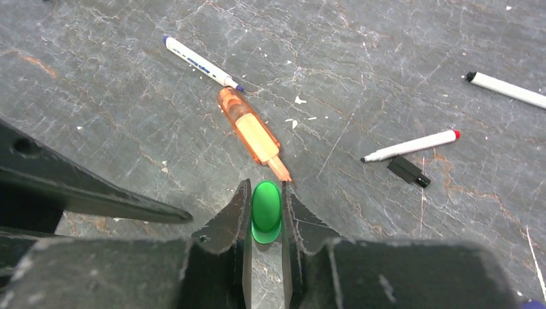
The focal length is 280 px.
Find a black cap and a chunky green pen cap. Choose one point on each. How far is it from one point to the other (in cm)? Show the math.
Black cap: pixel (400, 167), depth ≈ 22.8 cm
Chunky green pen cap: pixel (266, 196), depth ≈ 15.4 cm
Gap in the image plane ≈ 11.0 cm
Depth gap = 22.8 - 15.4 = 7.4 cm
Straight-line distance = √(gap in the image plane² + depth gap²) = √(11.0² + 7.4²) = 13.3 cm
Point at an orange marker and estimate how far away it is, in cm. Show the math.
Position in the image: (260, 141)
Edges: (244, 144), (267, 127)
Size in pixels = √((267 - 244)² + (144 - 127)²) = 29 px
Actual size ≈ 2.5 cm
Distance = focal length × actual size / size in pixels = 280 × 2.5 / 29 = 24.1 cm
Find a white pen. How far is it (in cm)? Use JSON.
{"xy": [177, 47], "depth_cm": 29.3}
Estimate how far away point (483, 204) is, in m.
0.223
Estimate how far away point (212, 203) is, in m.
0.246
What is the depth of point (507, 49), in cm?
26.4
